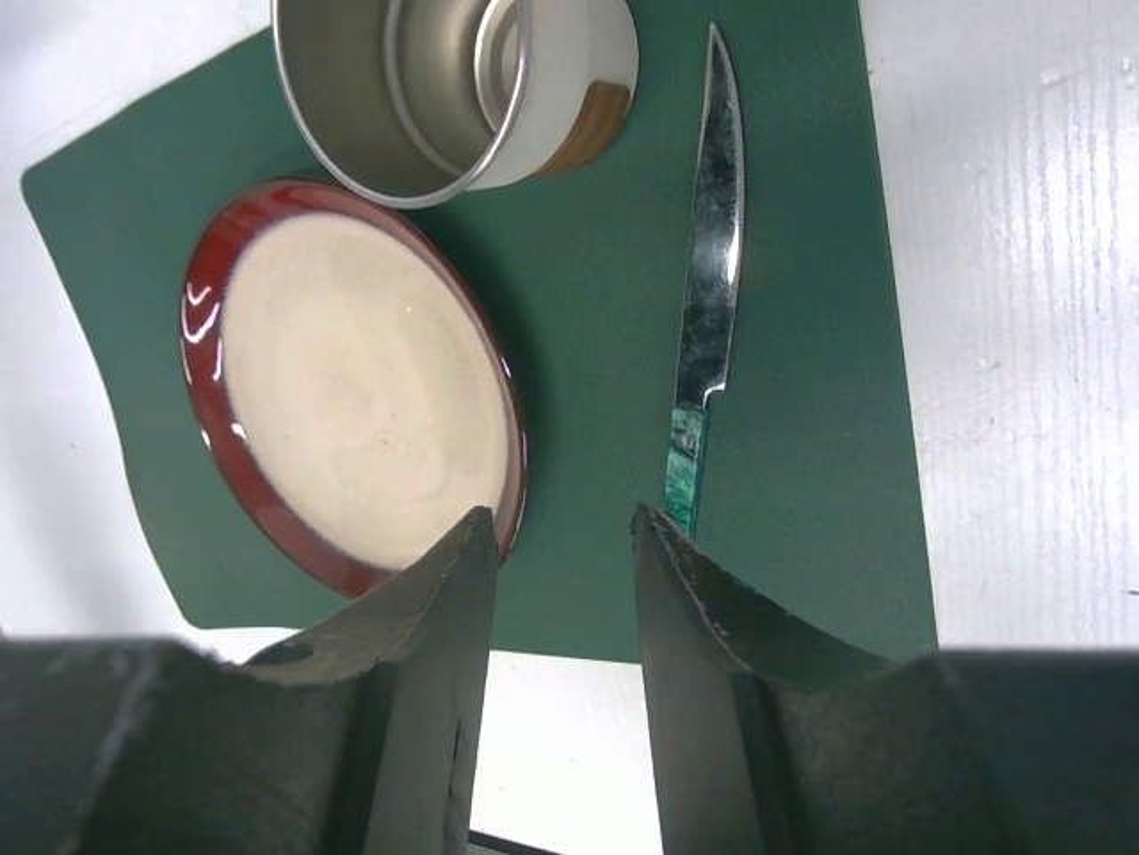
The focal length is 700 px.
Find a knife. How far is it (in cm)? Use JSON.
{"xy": [718, 200], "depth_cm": 22.2}
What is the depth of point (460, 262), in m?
0.28
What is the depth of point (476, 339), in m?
0.27
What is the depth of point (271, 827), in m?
0.05
